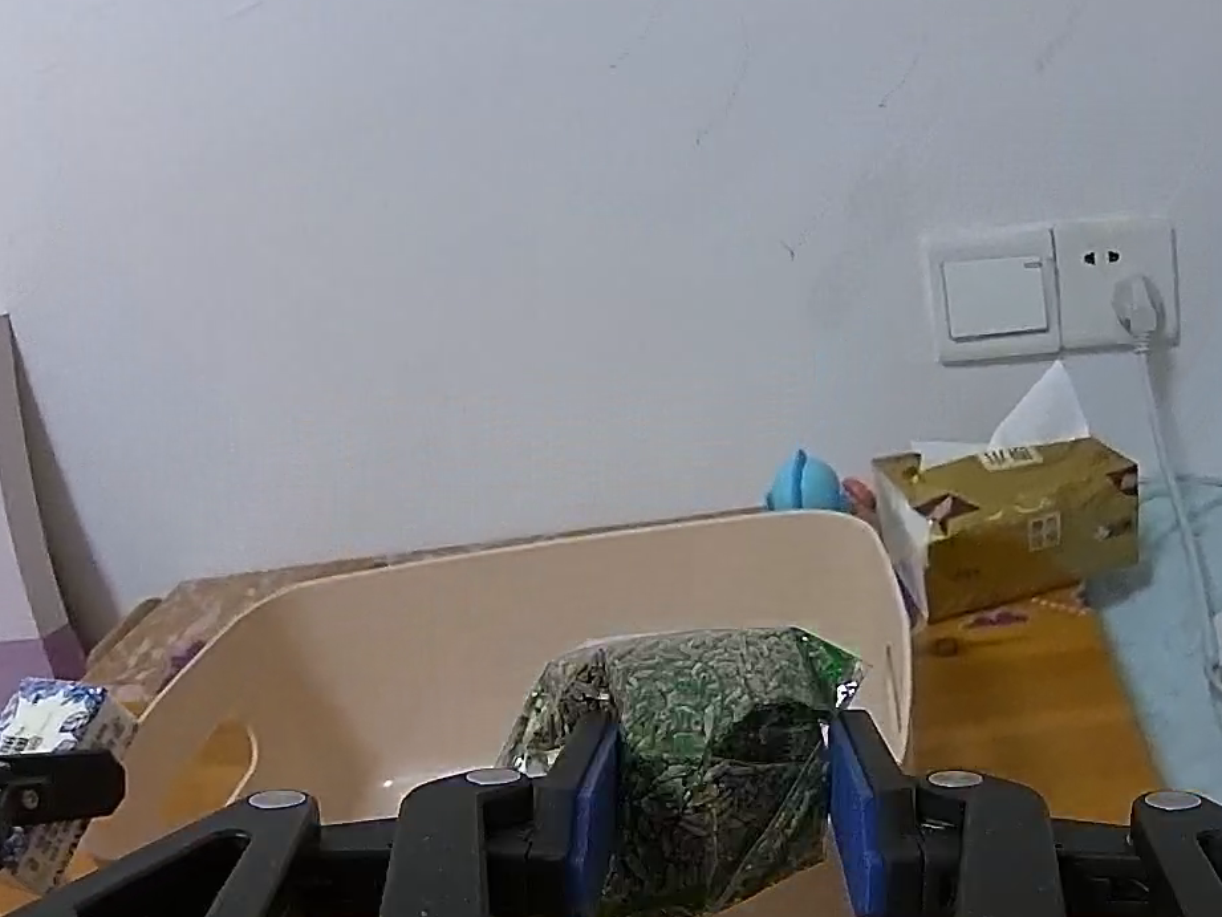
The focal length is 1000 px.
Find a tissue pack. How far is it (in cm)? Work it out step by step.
Pixel: (997, 526)
Opposite edges: (1003, 446), (1016, 598)
Apparent span = sqrt((1016 - 1003)**2 + (598 - 446)**2) = 153 px
Physical span ~ 8.5 cm
Depth = focal length * physical span / apparent span = 1000 * 8.5 / 153 = 55.6 cm
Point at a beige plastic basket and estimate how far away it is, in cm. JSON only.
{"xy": [362, 688], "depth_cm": 46.2}
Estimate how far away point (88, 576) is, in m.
0.829
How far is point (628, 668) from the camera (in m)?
0.146
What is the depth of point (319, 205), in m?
0.658
